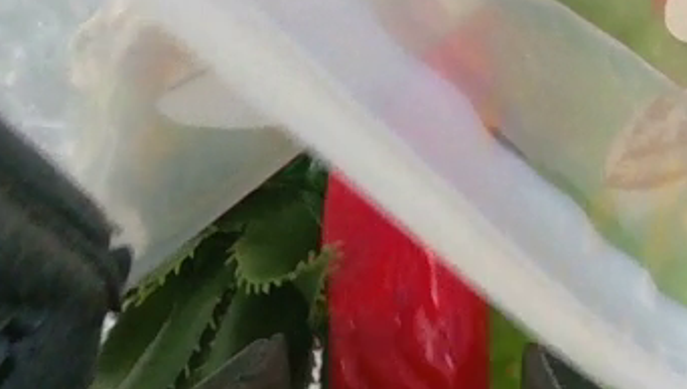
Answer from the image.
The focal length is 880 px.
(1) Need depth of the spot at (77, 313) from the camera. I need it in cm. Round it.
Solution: 7cm
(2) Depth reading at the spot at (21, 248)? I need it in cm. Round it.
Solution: 6cm
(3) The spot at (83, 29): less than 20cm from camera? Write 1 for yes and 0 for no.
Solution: 0
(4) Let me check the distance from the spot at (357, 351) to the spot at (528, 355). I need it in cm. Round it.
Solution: 3cm
